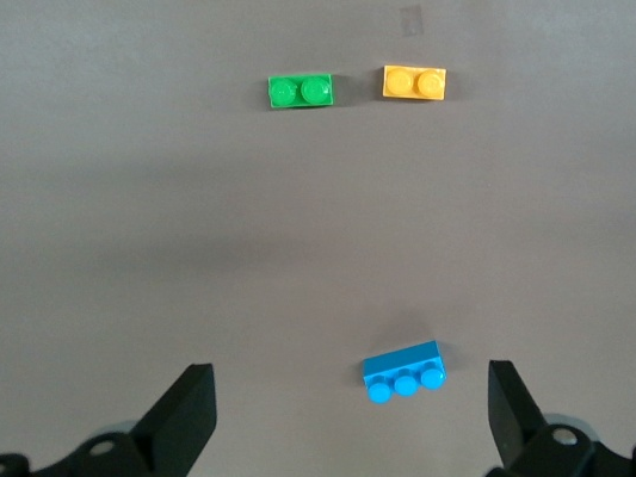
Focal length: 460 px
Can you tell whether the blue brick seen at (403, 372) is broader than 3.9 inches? no
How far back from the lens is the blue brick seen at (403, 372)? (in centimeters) about 53.8 centimeters
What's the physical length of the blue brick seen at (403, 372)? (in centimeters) about 9.6 centimeters
